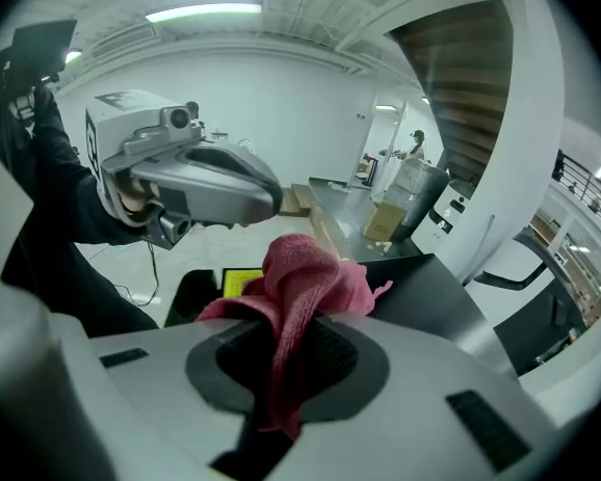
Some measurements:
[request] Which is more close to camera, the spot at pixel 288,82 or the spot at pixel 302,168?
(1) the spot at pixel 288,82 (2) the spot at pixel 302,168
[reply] (1) the spot at pixel 288,82
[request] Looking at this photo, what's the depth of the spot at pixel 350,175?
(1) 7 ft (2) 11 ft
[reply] (2) 11 ft
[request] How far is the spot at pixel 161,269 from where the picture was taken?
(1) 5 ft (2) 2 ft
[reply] (1) 5 ft
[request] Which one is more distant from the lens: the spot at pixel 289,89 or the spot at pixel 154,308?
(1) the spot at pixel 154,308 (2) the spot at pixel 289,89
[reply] (2) the spot at pixel 289,89
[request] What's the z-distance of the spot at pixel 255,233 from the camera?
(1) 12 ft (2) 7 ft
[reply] (2) 7 ft
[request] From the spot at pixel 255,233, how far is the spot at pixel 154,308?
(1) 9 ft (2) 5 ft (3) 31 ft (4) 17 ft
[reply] (2) 5 ft
